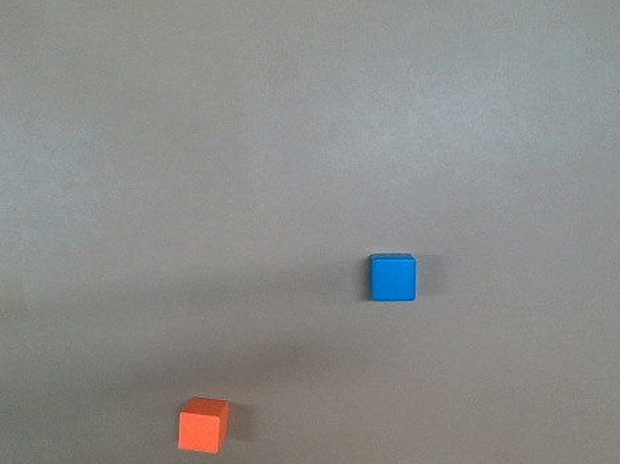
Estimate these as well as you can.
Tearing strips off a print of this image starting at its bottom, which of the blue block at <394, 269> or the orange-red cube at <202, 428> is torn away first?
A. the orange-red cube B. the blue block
A. the orange-red cube

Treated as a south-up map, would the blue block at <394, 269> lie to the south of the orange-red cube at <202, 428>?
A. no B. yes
B. yes

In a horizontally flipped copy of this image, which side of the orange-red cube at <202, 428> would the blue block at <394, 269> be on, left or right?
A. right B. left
B. left

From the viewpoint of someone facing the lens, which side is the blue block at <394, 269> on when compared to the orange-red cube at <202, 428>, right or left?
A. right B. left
B. left

